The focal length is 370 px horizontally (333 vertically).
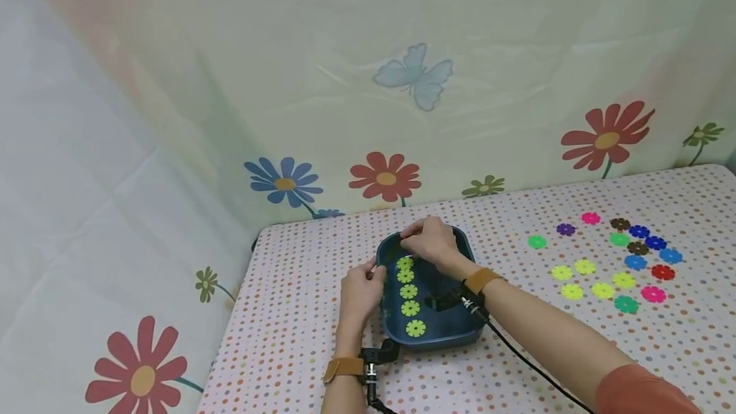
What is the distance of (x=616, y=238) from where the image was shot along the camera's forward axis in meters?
0.634

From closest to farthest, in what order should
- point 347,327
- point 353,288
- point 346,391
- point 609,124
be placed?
point 346,391 → point 347,327 → point 353,288 → point 609,124

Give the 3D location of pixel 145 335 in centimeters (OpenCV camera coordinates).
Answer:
(-32.2, 20.8, 56.7)

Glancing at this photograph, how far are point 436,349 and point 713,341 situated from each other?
1.273 ft

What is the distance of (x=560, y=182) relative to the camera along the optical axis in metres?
0.767

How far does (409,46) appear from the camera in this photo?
563 mm

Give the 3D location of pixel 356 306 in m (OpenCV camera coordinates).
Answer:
(-0.016, 0.163, 0.550)

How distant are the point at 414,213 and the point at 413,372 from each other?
1.254 feet

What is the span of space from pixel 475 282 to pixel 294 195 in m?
0.486

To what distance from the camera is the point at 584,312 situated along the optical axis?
0.551m

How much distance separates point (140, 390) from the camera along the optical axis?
1.751ft

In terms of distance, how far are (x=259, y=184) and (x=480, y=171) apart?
466 mm

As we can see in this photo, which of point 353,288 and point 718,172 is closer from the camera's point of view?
point 353,288

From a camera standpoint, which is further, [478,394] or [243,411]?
[243,411]

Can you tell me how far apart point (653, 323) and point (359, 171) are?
57.4 centimetres

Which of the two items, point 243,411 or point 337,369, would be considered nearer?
point 337,369

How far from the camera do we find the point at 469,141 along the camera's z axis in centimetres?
70.3

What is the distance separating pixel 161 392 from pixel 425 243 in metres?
0.460

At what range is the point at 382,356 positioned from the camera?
20.78 inches

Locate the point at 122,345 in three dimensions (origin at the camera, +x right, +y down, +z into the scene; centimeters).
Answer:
(-32.8, 20.7, 52.6)

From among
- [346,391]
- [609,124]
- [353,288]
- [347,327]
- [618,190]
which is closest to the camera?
[346,391]

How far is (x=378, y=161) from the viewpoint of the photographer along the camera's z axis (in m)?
0.744

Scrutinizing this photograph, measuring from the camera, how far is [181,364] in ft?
2.026
